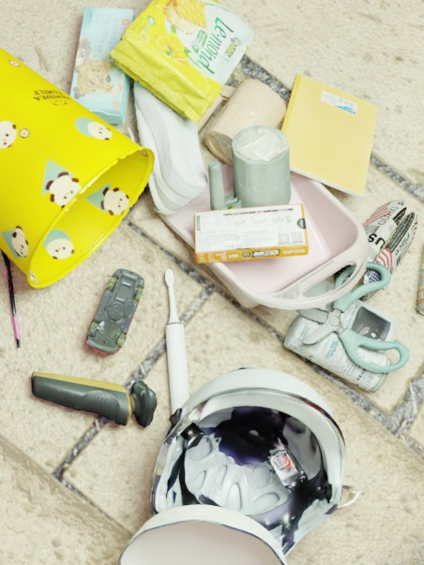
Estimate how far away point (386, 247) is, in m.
1.247
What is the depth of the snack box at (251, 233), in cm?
117.5
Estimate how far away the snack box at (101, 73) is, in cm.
126.2
